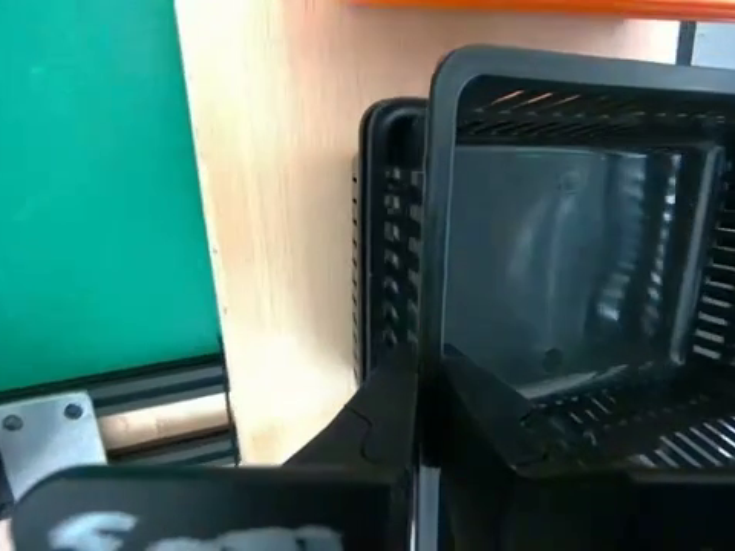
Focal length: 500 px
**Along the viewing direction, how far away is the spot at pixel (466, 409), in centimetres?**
7.6 cm

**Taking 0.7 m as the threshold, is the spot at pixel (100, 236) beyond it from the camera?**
No

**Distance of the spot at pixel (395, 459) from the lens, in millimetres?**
59 mm

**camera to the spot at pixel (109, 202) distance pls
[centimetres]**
27.5 cm

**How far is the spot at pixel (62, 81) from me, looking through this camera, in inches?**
10.0 in

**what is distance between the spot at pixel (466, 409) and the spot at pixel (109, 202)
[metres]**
0.261 m

